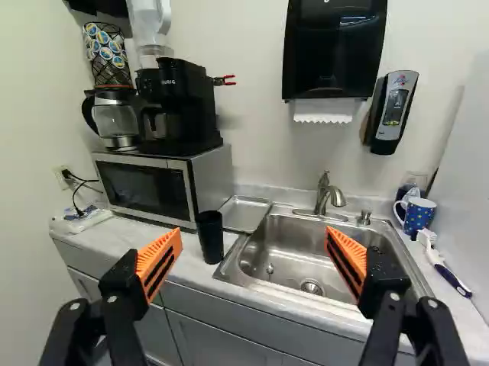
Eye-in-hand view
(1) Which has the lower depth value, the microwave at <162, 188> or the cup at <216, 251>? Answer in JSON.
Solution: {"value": "cup"}
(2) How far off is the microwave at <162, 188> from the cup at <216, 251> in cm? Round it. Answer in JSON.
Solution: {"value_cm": 34}
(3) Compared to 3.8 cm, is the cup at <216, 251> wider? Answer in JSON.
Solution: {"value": true}
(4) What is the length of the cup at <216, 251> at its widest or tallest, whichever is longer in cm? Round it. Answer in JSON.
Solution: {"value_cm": 18}
